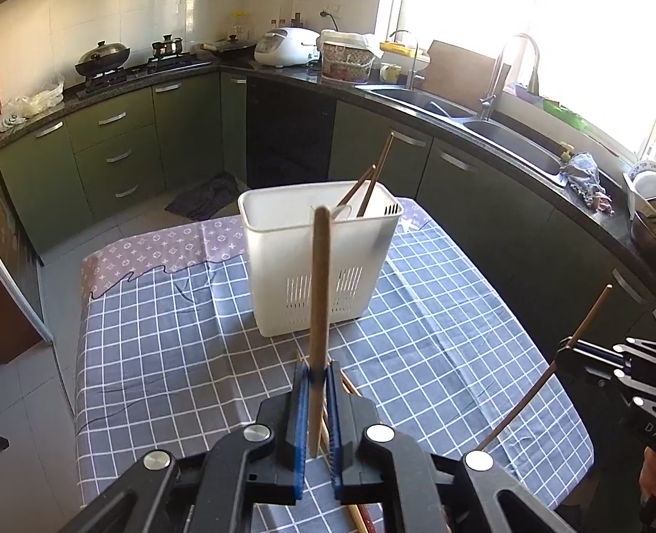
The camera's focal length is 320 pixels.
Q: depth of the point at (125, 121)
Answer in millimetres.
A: The point at (125, 121) sits about 1255 mm away.
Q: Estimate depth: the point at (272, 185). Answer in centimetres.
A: About 163.6 cm.
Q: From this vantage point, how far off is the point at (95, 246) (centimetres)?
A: 142.8 cm or so.
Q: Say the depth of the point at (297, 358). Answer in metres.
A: It's roughly 0.338 m from the lens.
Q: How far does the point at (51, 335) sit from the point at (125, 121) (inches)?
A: It's about 42.9 in.
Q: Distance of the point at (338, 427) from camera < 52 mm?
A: no
